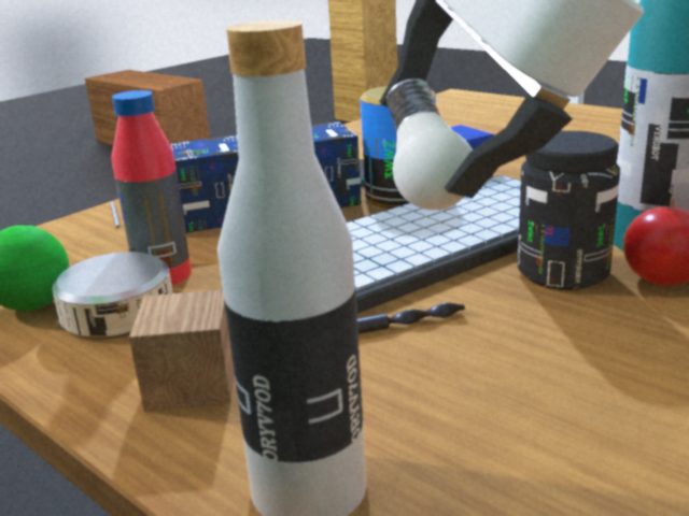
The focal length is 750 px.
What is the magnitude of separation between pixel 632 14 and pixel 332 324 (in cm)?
18.8

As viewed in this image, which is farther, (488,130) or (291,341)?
(488,130)

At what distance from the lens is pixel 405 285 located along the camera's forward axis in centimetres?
57.4

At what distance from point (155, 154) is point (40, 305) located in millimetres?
147

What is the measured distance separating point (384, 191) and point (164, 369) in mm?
357

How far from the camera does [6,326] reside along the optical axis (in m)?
0.57

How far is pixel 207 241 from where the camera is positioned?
27.66 inches

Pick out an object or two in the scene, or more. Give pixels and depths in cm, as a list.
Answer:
- jar (568,211): 54.0 cm
- bulb (423,147): 37.9 cm
- cube (182,350): 44.3 cm
- ball (29,267): 55.6 cm

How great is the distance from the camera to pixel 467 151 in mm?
384

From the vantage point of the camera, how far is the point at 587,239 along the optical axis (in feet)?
1.80

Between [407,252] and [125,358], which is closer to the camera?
[125,358]

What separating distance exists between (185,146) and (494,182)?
0.31 m

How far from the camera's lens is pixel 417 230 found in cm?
65.6

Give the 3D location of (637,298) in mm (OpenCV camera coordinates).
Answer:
(217, 30, 554)

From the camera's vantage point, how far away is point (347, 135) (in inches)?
29.07

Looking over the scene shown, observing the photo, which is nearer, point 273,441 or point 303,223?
point 303,223

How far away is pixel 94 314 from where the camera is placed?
531mm

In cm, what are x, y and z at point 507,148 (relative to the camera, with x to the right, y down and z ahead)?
(7.7, -5.1, 35.3)
